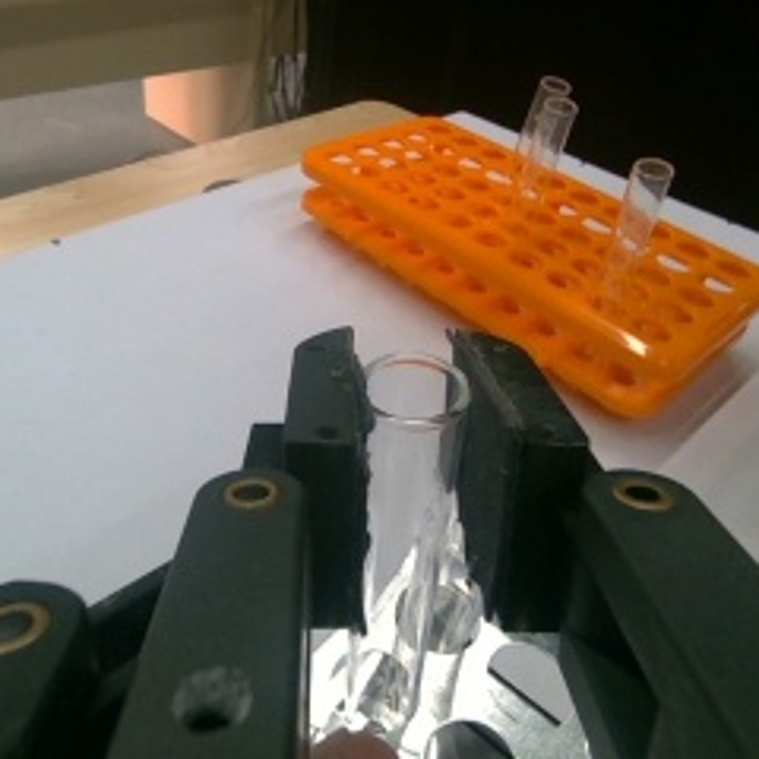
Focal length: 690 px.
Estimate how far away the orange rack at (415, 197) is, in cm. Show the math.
True span: about 24.0 cm
Opposite edges: (304, 158), (715, 353)
Span in the image = sqrt((715 - 304)^2 + (353 - 158)^2) = 455 px
Depth = focal length * true span / span in the image = 690 * 24.0 / 455 = 36.4 cm
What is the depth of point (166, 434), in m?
0.289
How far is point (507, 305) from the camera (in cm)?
34.6
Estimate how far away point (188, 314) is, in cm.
35.4
